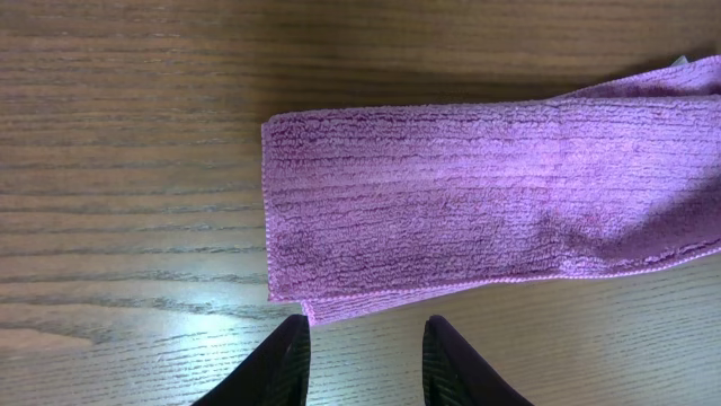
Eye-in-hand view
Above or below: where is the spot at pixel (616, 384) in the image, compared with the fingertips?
below

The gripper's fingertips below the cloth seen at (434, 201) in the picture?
yes

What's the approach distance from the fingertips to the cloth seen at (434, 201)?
10.2cm

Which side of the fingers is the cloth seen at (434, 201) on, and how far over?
3.8cm right

